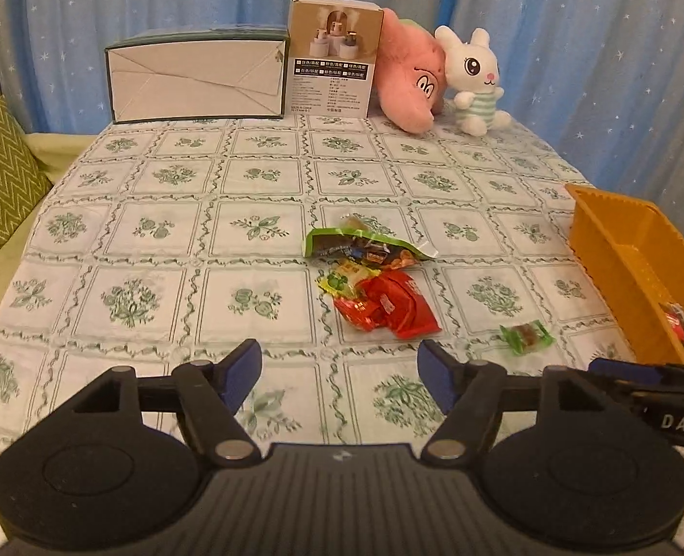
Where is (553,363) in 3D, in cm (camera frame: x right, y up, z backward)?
(17.3, -7.2, -25.5)

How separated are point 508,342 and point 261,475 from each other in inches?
10.05

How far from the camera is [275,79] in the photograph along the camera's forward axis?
17.78 inches

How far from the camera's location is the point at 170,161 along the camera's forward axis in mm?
380

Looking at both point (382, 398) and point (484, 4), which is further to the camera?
point (484, 4)

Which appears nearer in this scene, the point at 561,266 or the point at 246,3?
the point at 561,266

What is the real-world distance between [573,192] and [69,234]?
0.53m

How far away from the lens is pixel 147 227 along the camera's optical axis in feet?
0.99

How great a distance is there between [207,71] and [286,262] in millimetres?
336

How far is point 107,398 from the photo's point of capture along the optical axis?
3.00 inches

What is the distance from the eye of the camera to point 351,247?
28.6 centimetres

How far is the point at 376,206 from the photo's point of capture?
0.37m

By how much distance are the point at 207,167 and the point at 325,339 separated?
252mm

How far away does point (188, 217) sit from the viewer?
0.32 metres

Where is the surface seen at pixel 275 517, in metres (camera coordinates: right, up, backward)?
(-0.010, -0.037, -0.046)

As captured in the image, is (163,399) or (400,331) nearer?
(163,399)

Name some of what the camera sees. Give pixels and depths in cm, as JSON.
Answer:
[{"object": "orange bin", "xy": [641, 252], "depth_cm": 39.0}, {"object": "white bunny", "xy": [474, 78], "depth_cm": 48.2}, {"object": "small green-wrapped candy", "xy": [526, 337], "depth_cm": 25.5}, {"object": "pink plush", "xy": [411, 83], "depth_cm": 49.7}, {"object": "green-edged packet", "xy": [363, 247], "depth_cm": 28.9}, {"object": "white box", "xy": [198, 80], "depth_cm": 43.1}]

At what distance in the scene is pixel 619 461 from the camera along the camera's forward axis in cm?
4.7
